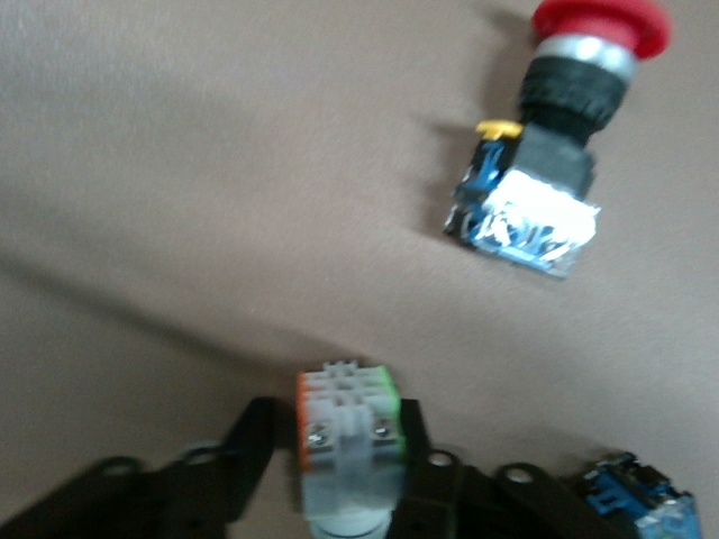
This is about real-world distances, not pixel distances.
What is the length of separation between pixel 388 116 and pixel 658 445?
0.18m

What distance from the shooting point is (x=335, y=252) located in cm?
14.4

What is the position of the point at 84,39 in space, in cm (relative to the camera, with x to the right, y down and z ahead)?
(-7.6, -6.4, 11.9)

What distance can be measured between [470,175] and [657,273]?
92mm

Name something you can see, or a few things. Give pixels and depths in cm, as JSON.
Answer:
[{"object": "white-grey green button", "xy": [346, 431], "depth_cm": 12.2}]

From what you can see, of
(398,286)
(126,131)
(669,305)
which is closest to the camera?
(126,131)

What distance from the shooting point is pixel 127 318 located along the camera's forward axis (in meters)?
0.14

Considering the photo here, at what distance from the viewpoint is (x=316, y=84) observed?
132mm

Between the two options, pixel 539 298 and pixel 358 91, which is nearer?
pixel 358 91

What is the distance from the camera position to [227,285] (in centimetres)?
13.9

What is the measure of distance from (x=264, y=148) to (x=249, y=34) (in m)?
0.03

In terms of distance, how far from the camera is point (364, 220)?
5.64 inches

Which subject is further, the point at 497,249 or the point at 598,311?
the point at 598,311

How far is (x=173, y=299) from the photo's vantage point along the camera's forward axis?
0.450 feet

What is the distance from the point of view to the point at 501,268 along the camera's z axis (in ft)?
0.51

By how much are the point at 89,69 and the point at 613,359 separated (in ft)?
0.68

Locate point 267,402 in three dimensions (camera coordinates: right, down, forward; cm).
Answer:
(-3.3, 4.4, 15.0)

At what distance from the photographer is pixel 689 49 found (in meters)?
0.15
